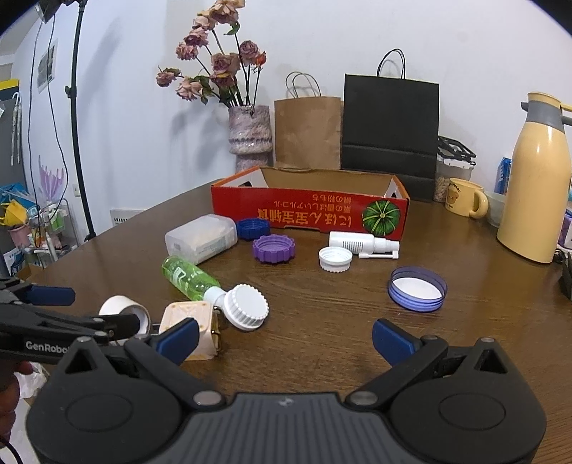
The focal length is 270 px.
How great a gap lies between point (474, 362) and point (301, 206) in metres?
0.372

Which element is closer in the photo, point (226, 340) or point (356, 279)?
point (226, 340)

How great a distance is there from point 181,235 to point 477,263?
43.7 cm

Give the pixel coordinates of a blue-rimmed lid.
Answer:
(417, 289)

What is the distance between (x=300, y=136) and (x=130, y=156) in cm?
83.4

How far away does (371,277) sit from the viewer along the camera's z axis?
0.310 meters

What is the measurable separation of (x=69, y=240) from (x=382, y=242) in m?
2.035

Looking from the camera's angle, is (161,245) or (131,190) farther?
(131,190)

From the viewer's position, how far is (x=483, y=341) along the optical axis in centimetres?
7.5

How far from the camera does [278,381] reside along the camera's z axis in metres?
0.184

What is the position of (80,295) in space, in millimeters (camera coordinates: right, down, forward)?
(-273, 49, 272)

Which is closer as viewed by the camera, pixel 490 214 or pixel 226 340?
pixel 226 340

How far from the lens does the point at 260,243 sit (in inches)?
13.70

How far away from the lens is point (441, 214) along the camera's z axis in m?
0.542

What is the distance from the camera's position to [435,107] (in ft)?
1.698

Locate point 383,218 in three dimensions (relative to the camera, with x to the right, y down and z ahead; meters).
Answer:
(0.148, -0.061, 0.387)

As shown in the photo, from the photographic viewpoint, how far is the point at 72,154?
114.2 centimetres

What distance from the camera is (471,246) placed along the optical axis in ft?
1.273
